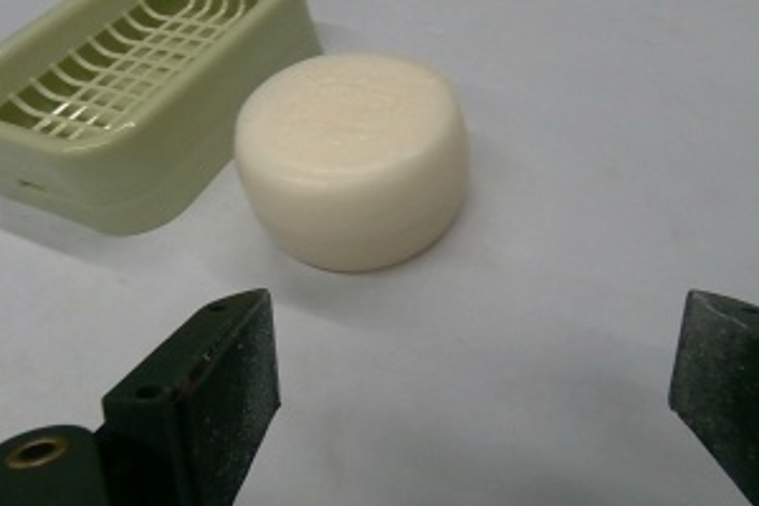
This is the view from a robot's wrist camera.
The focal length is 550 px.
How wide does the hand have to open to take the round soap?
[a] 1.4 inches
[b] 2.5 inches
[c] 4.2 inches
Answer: b
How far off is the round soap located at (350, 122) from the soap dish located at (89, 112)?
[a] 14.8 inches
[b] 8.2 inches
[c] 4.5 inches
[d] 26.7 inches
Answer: c
